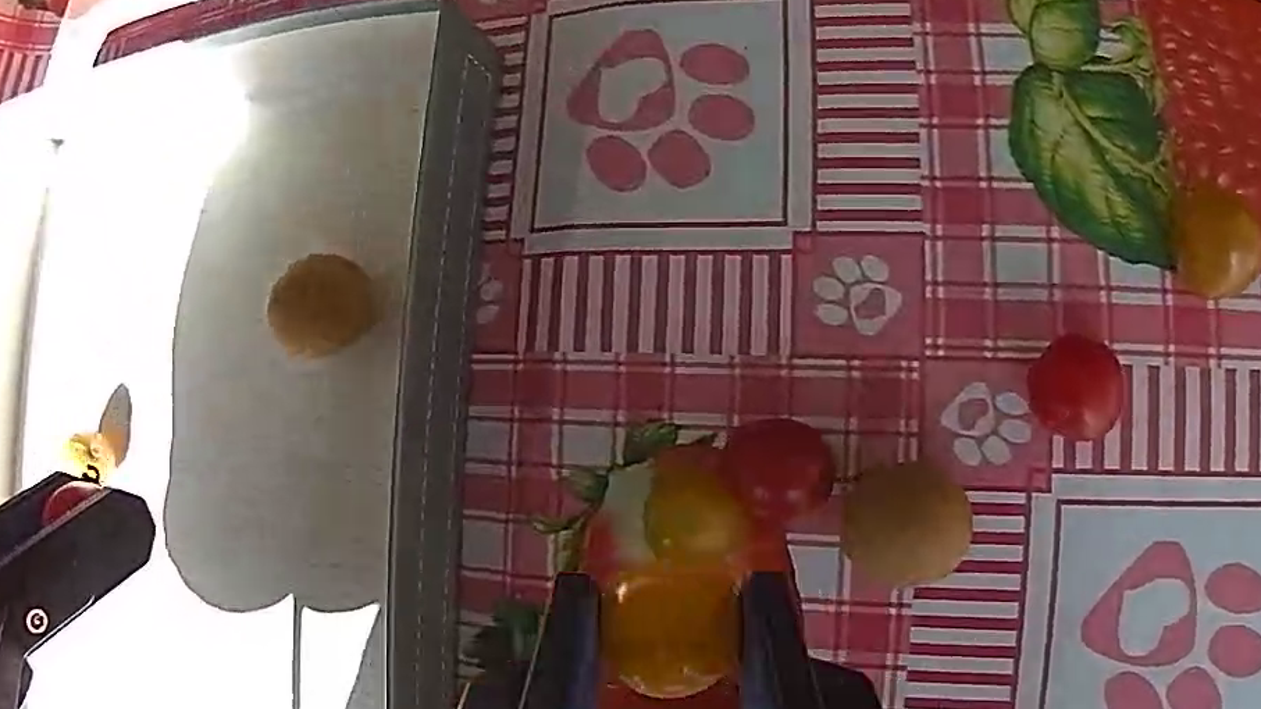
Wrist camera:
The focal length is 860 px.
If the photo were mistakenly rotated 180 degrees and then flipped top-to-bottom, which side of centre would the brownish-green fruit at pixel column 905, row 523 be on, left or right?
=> left
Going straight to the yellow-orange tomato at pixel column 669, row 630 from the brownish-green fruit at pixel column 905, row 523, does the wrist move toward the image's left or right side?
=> left
